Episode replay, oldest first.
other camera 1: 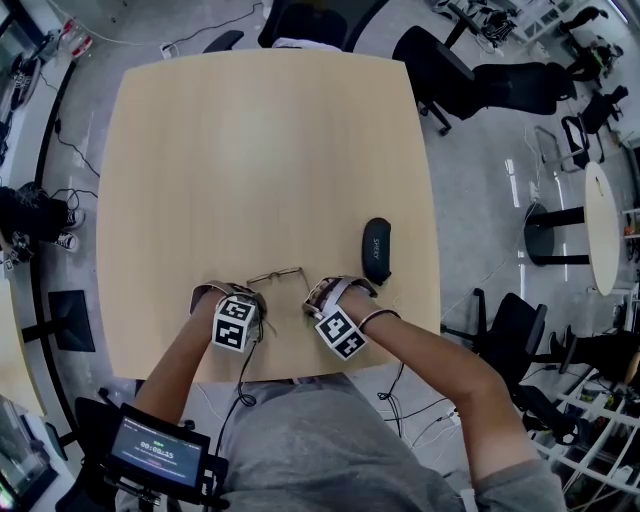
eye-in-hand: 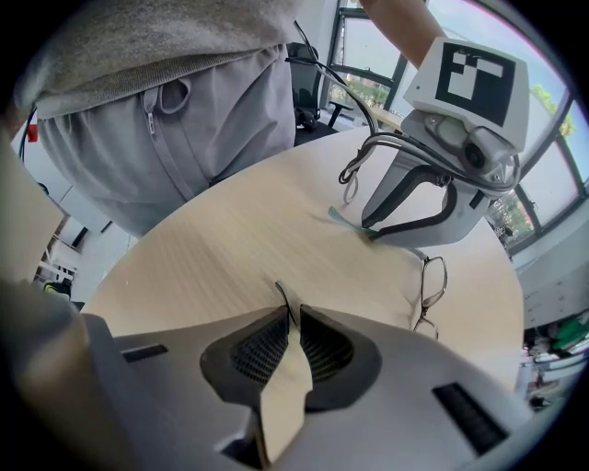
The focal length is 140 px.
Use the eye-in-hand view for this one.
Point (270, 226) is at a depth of 15.1 cm.
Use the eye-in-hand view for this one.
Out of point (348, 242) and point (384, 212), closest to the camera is point (384, 212).
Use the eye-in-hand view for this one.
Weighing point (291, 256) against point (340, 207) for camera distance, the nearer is point (291, 256).
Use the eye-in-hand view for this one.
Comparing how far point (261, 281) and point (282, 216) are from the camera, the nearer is point (261, 281).
